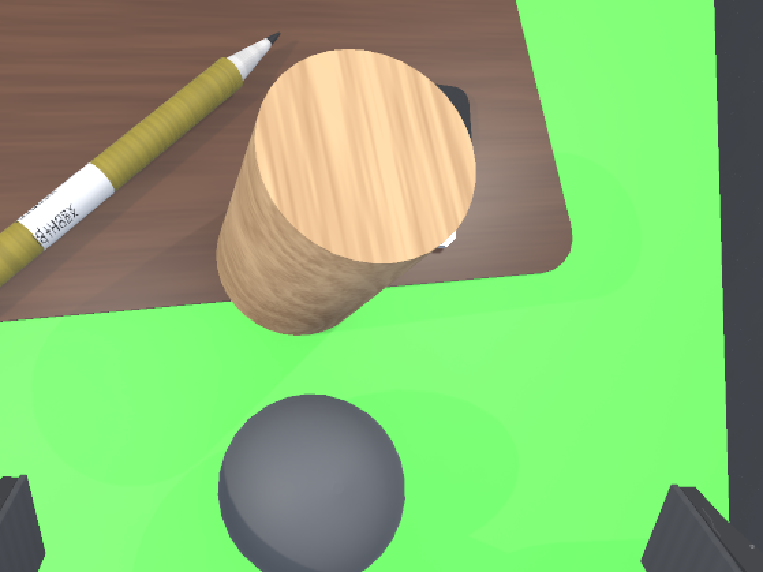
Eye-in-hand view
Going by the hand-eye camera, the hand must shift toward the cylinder up.
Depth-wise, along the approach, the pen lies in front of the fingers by 6.7 cm.
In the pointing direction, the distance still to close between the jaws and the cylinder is 3.0 cm.
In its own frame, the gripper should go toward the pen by 6.2 cm left and 3.3 cm up.
